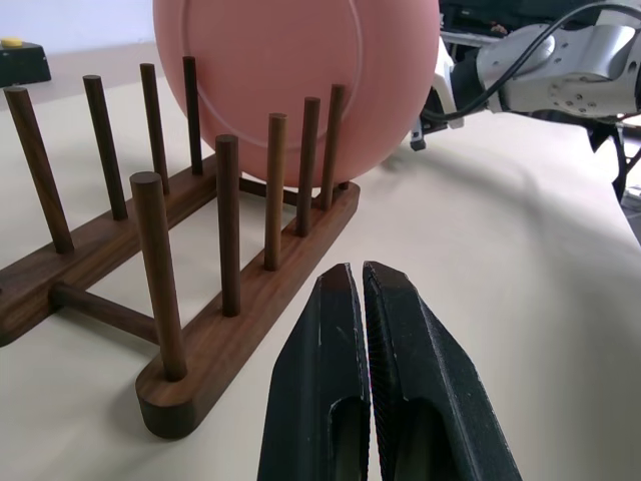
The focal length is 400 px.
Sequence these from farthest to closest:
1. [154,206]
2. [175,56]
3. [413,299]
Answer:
[175,56] → [154,206] → [413,299]

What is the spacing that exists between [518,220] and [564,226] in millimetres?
40

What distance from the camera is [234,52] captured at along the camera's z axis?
0.804 ft

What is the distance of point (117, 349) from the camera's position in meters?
0.177

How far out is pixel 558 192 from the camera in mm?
384

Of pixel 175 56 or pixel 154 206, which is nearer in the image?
pixel 154 206

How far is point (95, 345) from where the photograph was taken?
17.7 centimetres

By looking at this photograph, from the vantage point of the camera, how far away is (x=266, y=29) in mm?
230

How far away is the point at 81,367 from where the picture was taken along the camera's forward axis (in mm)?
168

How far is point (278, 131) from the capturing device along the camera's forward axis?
169mm

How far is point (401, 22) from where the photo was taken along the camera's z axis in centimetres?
20.7

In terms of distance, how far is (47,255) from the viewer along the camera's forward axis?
0.648ft

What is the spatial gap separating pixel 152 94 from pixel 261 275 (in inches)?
5.07

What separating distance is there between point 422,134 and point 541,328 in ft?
0.724

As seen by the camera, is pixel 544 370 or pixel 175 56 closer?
pixel 544 370

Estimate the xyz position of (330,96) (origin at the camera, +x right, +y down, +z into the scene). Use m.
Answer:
(0.006, -0.087, 0.234)

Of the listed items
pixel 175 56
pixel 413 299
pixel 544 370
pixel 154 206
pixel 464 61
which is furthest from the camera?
pixel 464 61

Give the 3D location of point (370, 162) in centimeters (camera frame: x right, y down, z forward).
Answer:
(3.4, -5.4, 26.4)

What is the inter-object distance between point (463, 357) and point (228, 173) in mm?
103

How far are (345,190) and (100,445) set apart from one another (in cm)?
20.9

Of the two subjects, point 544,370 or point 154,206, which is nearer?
point 154,206

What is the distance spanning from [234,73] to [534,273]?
238mm

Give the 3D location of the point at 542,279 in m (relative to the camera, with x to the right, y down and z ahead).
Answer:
(0.148, 0.024, 0.261)
